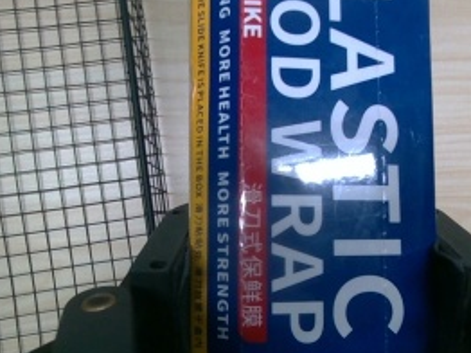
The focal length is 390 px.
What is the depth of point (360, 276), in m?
0.075
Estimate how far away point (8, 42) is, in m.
0.251
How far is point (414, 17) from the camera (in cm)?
8.3
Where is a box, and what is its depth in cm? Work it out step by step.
Position in the image: (313, 170)
Edge pixels: (191, 205), (434, 205)
Span in pixels = 434 − 191 = 243 px
Actual span ≈ 4.9 cm
Depth = focal length × actual span ÷ span in pixels = 390 × 4.9 ÷ 243 = 7.9 cm
